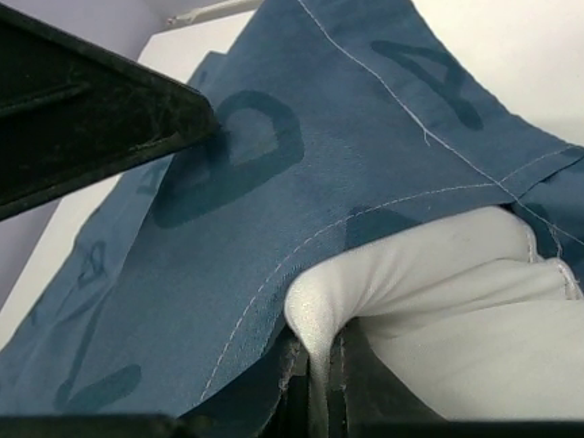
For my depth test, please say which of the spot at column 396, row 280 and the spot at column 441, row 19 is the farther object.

spot at column 441, row 19

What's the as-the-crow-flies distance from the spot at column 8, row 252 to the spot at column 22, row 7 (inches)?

12.3

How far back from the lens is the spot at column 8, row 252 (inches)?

29.1

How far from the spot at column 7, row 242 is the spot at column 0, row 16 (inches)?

27.0

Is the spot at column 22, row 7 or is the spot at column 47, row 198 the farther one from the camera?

spot at column 22, row 7

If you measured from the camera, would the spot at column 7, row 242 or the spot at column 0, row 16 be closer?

spot at column 0, row 16

